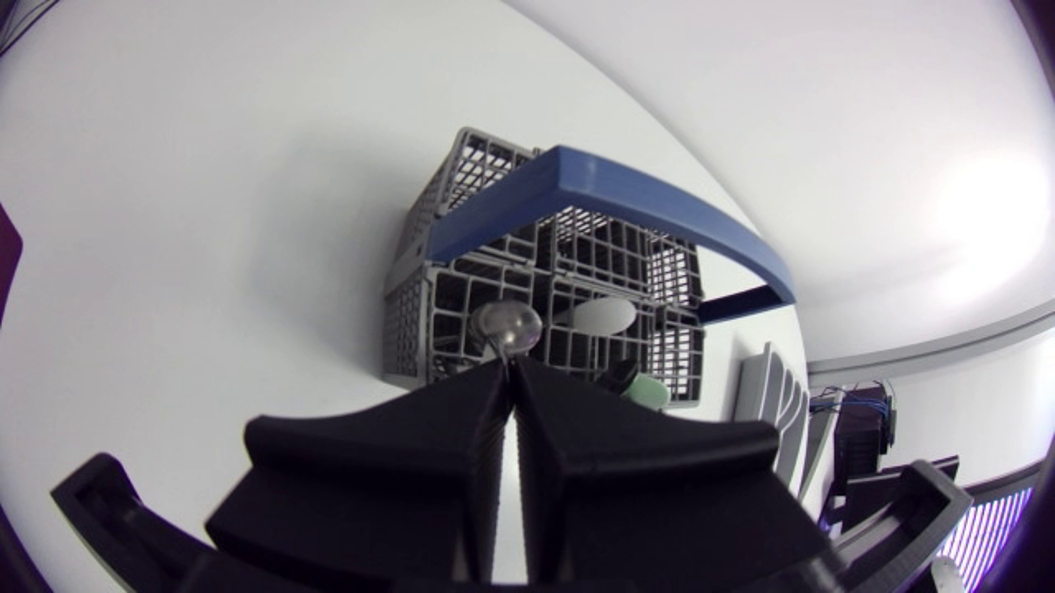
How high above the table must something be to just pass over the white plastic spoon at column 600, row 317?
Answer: roughly 15.2 centimeters
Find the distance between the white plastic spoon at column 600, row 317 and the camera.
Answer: roughly 18.6 centimeters
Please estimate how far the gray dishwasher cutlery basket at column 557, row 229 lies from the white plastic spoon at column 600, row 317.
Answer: roughly 5.9 centimeters
